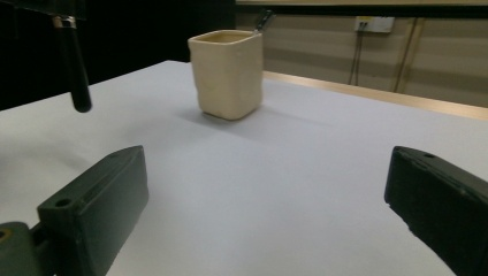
1. i need the depth for the cup
Give it in millimeters. Just the number.
299
2. Edge to edge, how wide is the cup (millimeters)? Just the number.
94
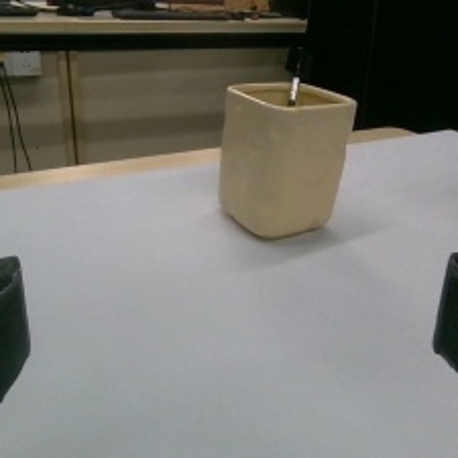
3. i need the depth for the cup
Give it in millimeters. Just the number.
313
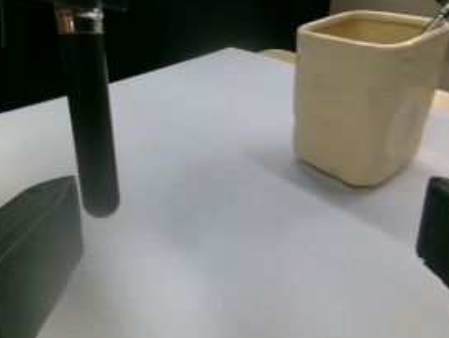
4. i need the depth for the cup
Give it in millimeters. Just the number.
211
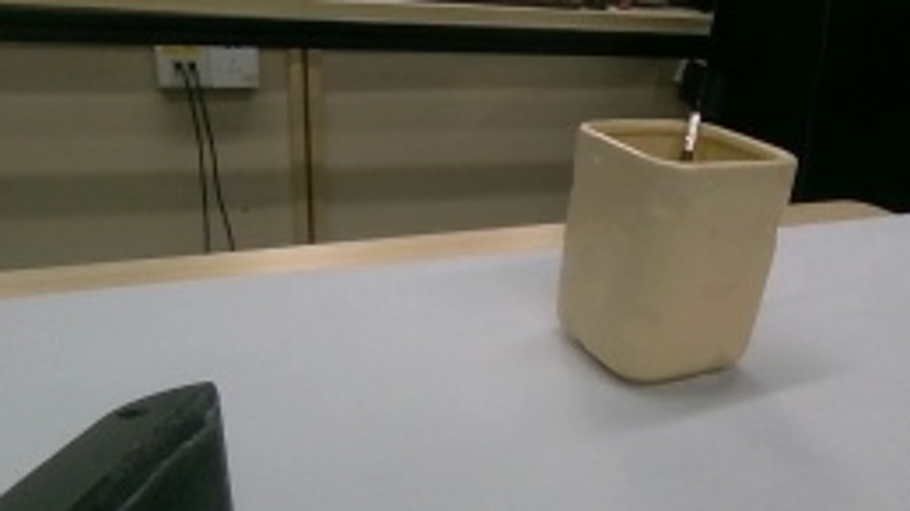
5. i need the depth for the cup
Give it in millimeters. Just the number.
319
